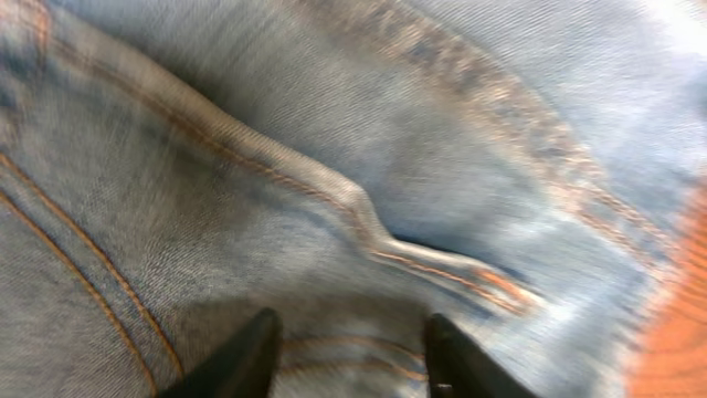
From the lens, the point at 452,364 is about 7 centimetres away.
From the lens, the point at 245,339 is about 7 centimetres away.
From the lens, the point at 453,343 is about 7 centimetres away.
From the lens, the point at 259,326 is about 8 centimetres away.
From the lens, the point at 431,364 is about 9 centimetres away.
